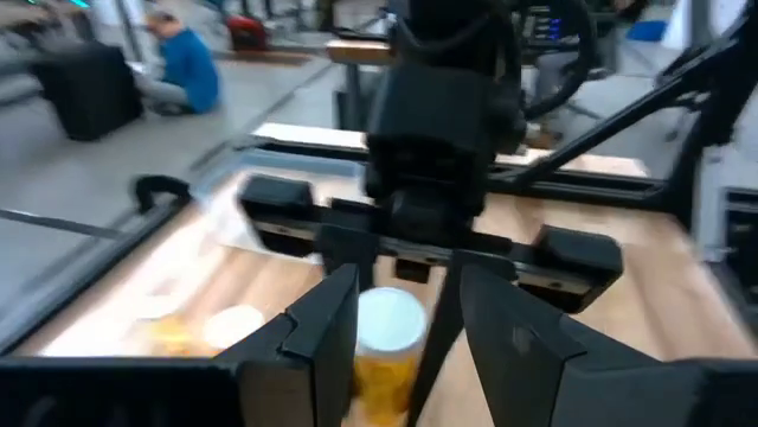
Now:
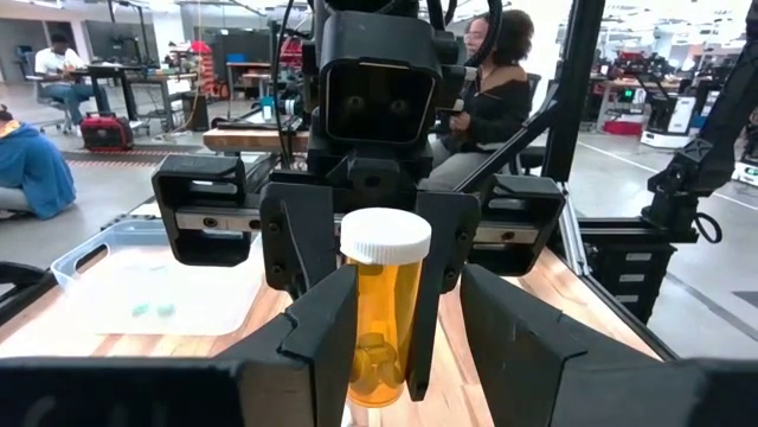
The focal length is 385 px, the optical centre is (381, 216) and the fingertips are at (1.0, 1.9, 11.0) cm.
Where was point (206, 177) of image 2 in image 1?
[278, 203]
